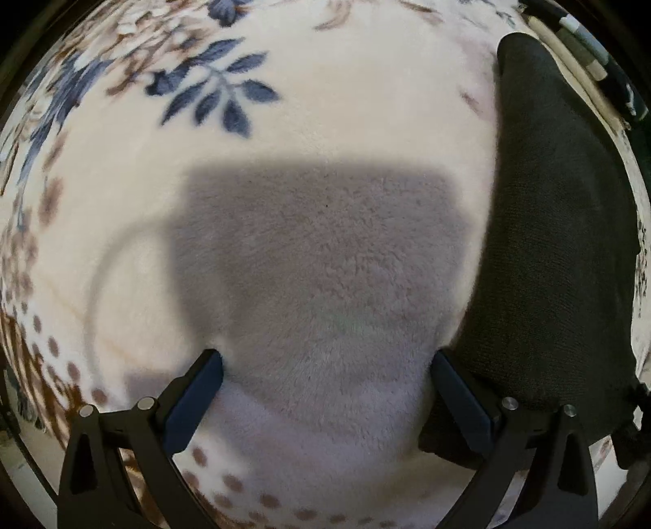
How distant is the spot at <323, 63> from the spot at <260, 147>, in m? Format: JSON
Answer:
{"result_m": 0.049}
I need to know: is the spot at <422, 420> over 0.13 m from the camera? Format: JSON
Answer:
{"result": false}
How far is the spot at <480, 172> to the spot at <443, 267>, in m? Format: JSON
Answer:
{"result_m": 0.049}
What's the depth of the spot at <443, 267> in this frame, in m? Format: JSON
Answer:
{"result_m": 0.091}
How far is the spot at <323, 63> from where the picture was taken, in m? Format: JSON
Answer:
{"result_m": 0.076}
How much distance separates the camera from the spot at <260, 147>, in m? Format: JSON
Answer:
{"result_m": 0.079}
